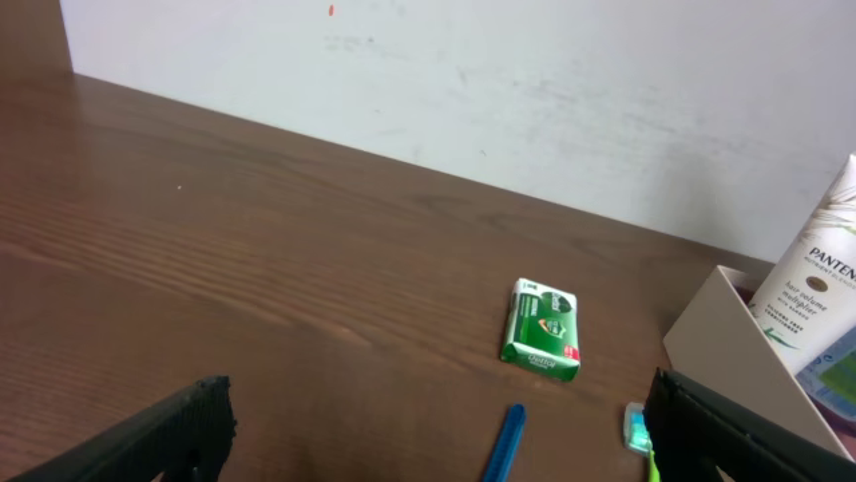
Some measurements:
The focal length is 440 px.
the tube left-right relation to gripper: Right
lateral correction for the green packet: Right
the green packet offset from fingertips along pointing direction: 0.190 m
remaining TCP advance to the tube: 0.176 m
